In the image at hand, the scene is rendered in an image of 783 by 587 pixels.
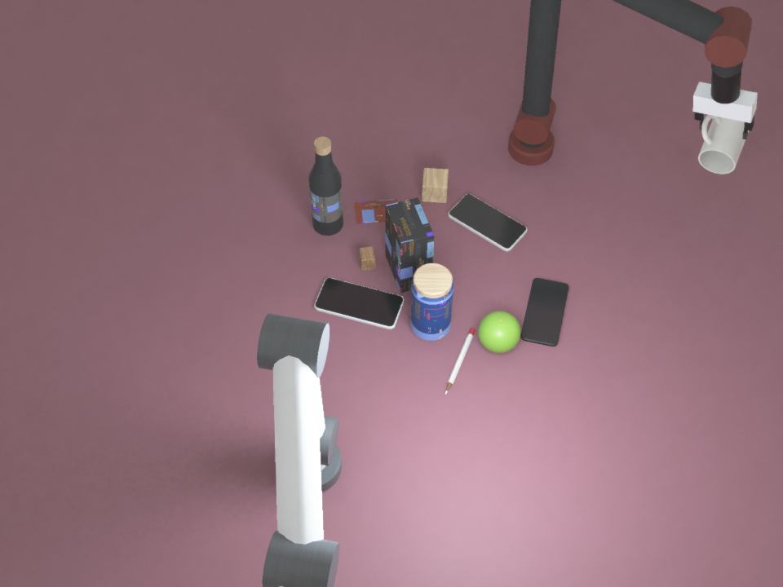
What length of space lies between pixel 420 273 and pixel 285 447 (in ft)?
1.84

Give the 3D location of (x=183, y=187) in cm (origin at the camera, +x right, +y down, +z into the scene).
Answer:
(-41.2, -20.9, 239.4)

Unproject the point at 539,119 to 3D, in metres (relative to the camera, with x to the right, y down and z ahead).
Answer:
(0.286, -0.337, 2.334)

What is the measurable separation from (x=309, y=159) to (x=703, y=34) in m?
0.82

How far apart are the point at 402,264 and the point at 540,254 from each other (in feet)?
0.96

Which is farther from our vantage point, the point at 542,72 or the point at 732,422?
the point at 542,72

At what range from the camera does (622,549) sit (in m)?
1.96

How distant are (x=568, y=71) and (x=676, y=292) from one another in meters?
0.60

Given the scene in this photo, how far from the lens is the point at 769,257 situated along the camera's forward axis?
90.43 inches

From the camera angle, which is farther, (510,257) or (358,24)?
(358,24)

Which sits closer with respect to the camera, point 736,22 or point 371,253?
point 736,22

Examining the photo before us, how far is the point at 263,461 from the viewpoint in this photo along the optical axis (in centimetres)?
204.6

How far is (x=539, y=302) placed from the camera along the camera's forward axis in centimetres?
222.5

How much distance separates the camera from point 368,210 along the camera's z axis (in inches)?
92.92

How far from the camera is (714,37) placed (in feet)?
6.61

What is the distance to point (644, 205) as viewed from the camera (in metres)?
2.37

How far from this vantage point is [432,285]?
207.6 centimetres
